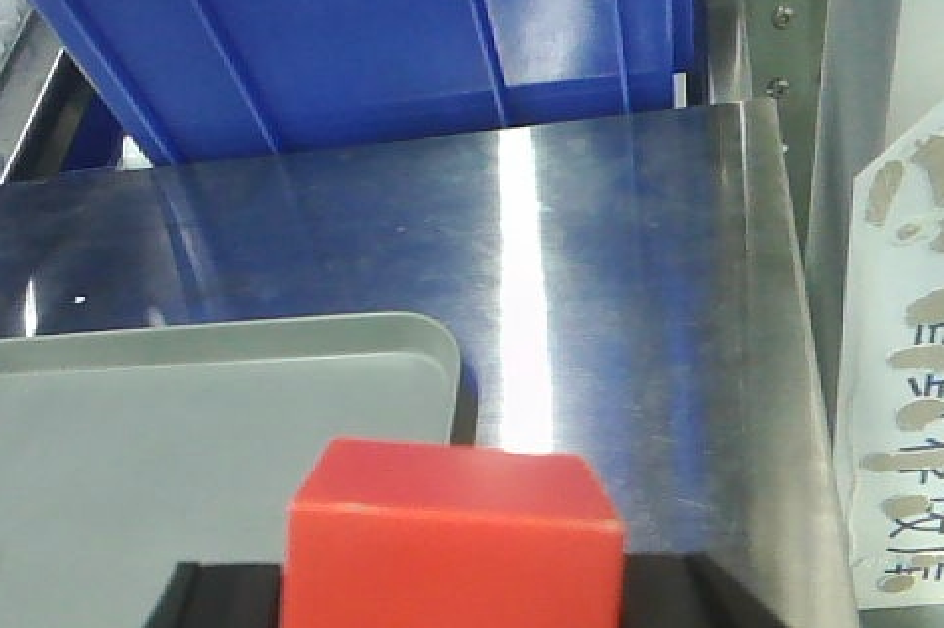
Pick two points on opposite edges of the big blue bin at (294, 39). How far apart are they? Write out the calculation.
Real span ≈ 32.3 cm
Edge pixels: (64, 39), (687, 39)
Span in the image = 687 - 64 = 623 px
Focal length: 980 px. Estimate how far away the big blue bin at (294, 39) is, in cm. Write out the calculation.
Depth = focal length · real span / span in the image = 980 · 32.3 / 623 = 50.8 cm
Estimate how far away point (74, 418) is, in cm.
43.6
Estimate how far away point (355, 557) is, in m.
0.096
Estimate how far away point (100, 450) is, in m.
0.419
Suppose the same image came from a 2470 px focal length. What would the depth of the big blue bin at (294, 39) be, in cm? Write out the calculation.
Depth = focal length · real span / span in the image = 2470 · 32.3 / 623 = 128.1 cm
